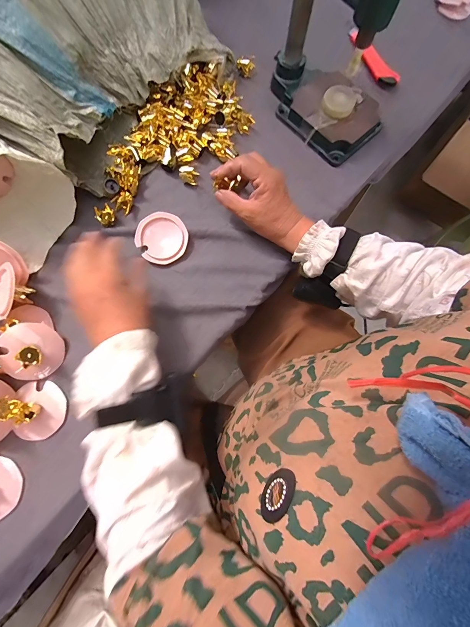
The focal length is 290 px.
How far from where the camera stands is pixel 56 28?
1.393ft

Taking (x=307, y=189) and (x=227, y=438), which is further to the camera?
(x=307, y=189)

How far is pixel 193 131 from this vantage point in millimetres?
496

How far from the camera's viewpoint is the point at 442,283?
0.331 metres

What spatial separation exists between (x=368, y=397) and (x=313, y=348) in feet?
0.792

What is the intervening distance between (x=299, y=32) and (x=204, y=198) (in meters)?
0.280

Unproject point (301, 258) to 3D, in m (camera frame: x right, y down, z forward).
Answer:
(0.092, -0.077, 0.416)

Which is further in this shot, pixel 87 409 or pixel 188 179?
pixel 188 179

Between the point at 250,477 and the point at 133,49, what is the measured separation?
0.622 m

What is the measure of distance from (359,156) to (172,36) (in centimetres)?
36.6

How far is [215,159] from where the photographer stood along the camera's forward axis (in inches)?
19.70

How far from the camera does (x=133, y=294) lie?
0.320m

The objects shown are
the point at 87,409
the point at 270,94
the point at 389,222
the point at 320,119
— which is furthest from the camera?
the point at 389,222

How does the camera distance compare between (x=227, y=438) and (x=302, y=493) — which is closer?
(x=302, y=493)

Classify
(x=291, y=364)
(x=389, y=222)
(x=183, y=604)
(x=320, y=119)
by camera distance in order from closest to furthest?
(x=183, y=604) < (x=291, y=364) < (x=320, y=119) < (x=389, y=222)

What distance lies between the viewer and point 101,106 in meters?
0.453

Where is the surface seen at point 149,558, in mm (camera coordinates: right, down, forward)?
(-71, 202, 228)

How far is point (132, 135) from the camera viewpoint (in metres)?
0.483

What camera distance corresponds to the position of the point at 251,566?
20.9cm

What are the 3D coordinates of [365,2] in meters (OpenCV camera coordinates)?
(0.154, -0.370, 0.368)

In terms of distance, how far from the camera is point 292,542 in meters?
0.190

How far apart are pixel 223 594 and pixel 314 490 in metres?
0.092

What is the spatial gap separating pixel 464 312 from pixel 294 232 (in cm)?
21.6
